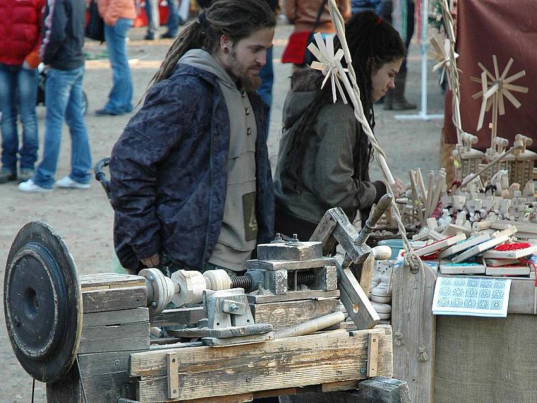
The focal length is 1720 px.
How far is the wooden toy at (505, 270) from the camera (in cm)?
581.2
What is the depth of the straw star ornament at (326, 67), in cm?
536.3
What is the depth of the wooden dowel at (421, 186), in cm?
781.6
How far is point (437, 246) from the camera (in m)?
6.023
